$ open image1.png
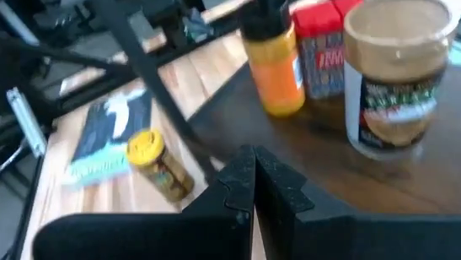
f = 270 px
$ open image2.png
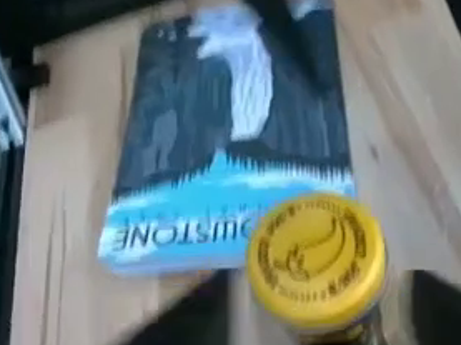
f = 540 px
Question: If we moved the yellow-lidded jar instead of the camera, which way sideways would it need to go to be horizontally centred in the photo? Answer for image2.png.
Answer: Left

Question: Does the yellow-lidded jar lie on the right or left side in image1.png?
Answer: Left

